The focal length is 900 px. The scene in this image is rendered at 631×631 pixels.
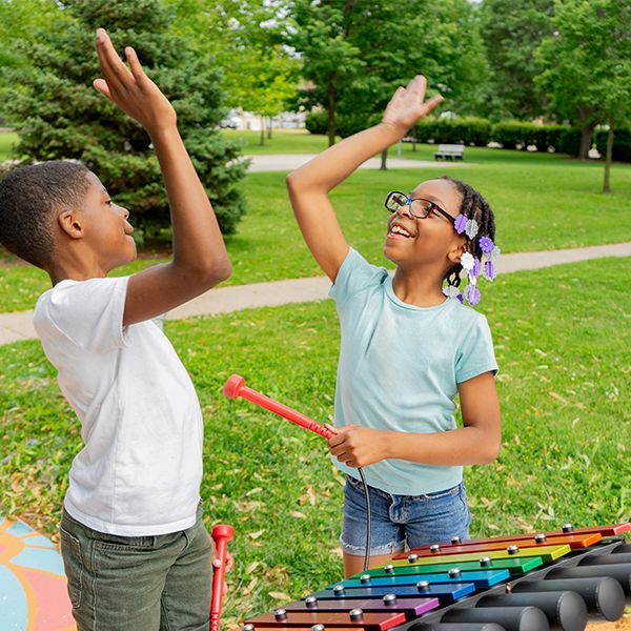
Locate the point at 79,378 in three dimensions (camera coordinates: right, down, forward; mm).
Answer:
(-553, 147, 2119)

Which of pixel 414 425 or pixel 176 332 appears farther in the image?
pixel 176 332

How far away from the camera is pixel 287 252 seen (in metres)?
12.3

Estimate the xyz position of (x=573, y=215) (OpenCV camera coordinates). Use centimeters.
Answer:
(496, -193, 1736)

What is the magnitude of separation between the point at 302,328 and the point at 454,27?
1971 cm

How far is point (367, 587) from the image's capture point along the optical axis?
2.02 m

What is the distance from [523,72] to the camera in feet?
148

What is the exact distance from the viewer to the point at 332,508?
4.75 m

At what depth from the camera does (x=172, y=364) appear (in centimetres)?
221

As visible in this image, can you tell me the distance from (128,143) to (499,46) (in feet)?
127

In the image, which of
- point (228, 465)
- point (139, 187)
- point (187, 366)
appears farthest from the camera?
point (139, 187)

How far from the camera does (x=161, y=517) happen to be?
7.13 feet

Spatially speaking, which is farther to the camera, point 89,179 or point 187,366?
point 187,366

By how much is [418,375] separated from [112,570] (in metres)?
0.94

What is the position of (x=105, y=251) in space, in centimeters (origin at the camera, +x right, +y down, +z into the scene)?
(-50, -15, 214)

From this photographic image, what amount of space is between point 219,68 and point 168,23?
2.99 feet

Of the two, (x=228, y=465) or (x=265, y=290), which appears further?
(x=265, y=290)

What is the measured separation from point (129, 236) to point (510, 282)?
337 inches

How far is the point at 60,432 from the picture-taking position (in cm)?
571

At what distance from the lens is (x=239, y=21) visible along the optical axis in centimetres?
1989

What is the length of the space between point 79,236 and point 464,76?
116 feet

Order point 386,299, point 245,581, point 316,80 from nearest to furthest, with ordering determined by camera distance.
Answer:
point 386,299 < point 245,581 < point 316,80

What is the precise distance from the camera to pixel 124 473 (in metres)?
2.13
